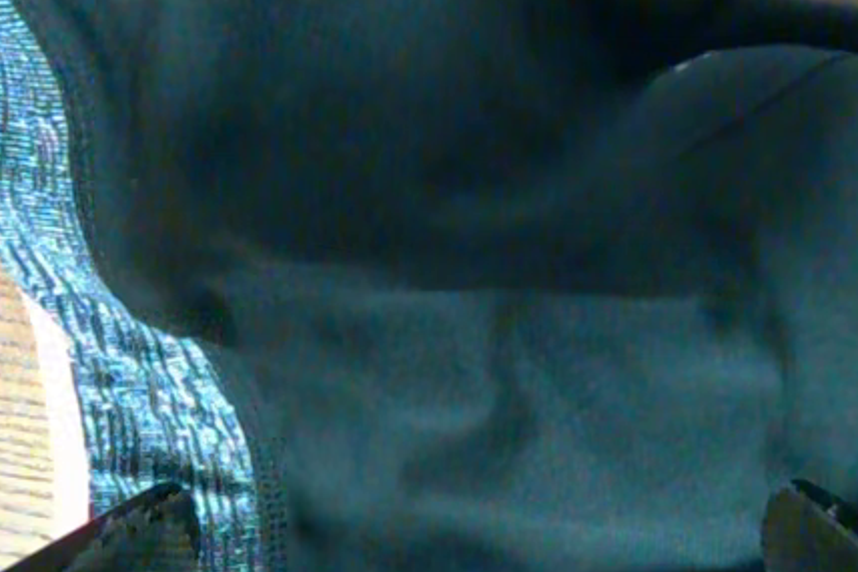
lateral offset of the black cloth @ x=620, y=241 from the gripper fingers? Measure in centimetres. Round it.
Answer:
right: 3 centimetres
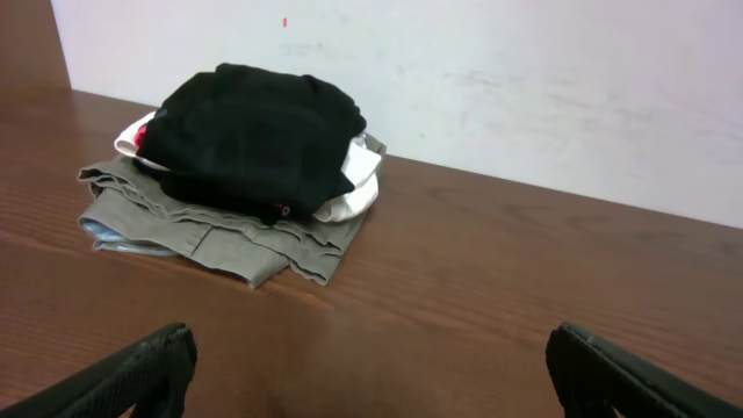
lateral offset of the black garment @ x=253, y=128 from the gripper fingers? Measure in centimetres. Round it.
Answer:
left: 11 centimetres
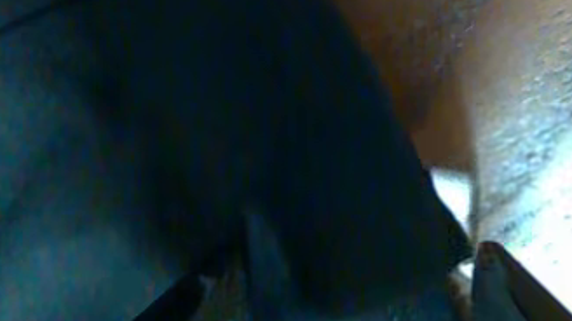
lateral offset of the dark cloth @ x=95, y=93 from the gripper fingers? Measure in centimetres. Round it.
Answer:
left: 4 centimetres
